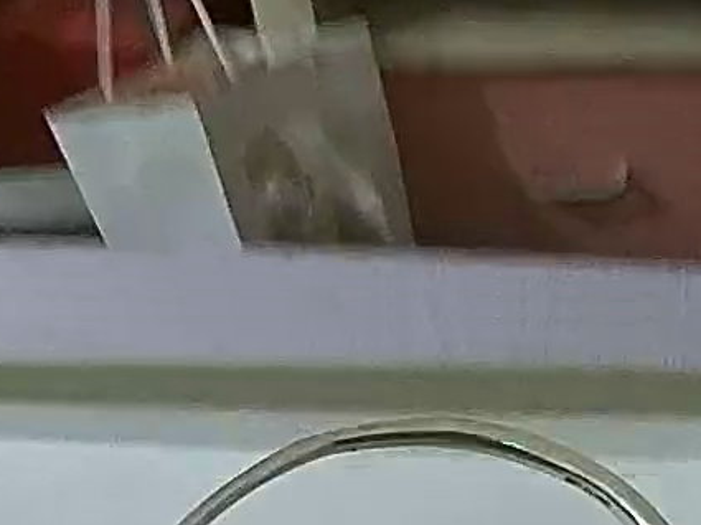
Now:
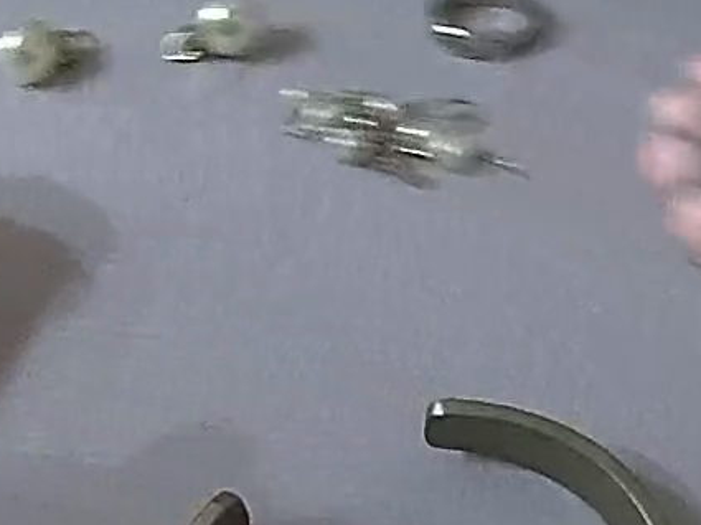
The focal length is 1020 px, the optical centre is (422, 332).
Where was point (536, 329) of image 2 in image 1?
out of view
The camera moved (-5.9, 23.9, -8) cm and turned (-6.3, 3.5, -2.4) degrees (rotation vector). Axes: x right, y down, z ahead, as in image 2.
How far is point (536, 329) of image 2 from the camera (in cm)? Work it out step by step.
In image 1: out of view, so can't triangulate
Depth ≈ 15.6 cm
